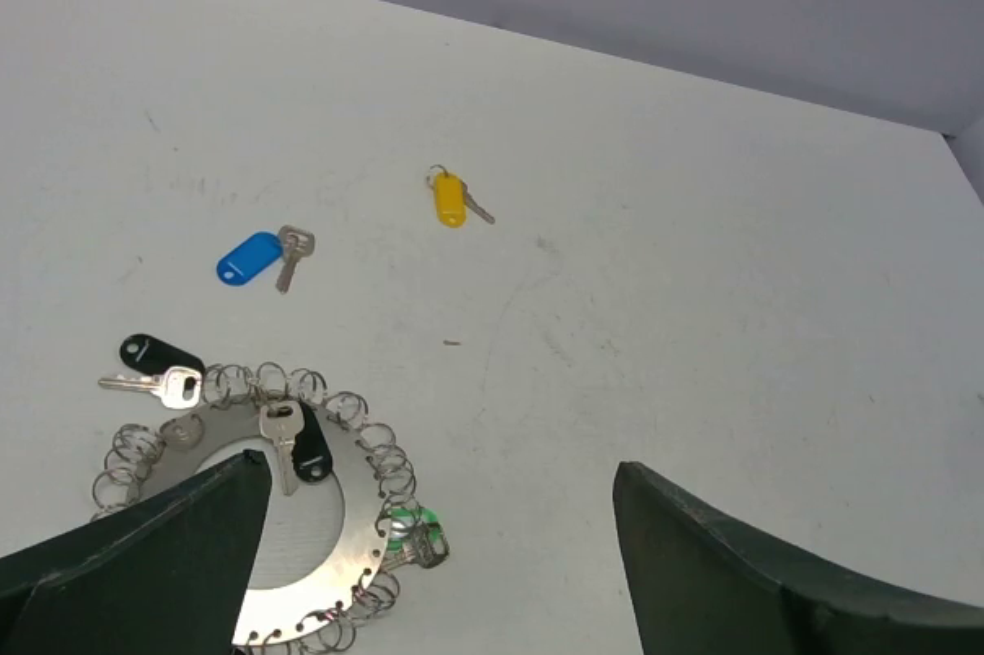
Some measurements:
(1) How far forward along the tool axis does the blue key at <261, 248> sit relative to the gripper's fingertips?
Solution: That'd be 25.8 cm.
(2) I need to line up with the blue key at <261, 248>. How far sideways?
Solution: Looks like 12.9 cm left.
